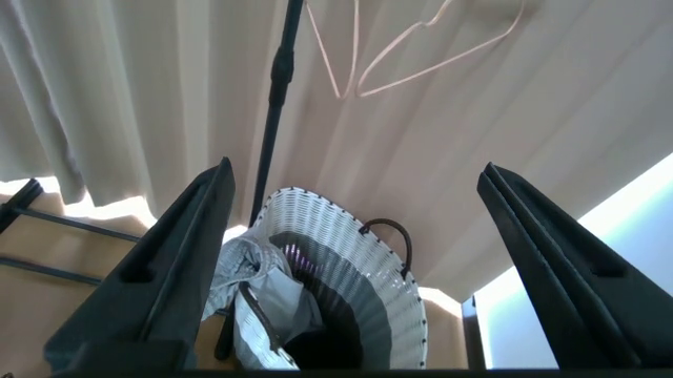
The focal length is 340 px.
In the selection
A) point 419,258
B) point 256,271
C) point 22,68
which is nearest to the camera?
point 256,271

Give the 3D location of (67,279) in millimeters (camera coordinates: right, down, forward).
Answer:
(-709, 236, 897)

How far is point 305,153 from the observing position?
2.859ft

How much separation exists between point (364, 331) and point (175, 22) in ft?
2.694

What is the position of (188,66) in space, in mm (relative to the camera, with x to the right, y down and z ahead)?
(-306, -262, 712)

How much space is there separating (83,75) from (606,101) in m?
1.077

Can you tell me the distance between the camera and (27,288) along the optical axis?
0.860 m

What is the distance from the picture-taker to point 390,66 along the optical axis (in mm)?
686

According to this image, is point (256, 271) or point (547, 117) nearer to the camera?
point (256, 271)

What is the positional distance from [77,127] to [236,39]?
49.7cm

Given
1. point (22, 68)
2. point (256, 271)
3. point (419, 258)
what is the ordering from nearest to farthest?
point (256, 271) < point (22, 68) < point (419, 258)

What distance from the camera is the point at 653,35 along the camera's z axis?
0.583 metres

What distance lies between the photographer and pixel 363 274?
0.832m

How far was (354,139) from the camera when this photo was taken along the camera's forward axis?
0.827 meters

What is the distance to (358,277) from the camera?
860mm

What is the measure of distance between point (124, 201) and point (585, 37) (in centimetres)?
121.8

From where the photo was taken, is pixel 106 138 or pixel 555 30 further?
pixel 106 138

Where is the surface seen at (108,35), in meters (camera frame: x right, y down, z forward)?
(-0.456, -0.316, 0.681)

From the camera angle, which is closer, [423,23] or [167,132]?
[423,23]

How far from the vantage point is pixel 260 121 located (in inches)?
31.92

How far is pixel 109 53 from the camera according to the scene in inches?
27.97

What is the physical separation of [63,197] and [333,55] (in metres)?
0.915

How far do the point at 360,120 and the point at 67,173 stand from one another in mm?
859
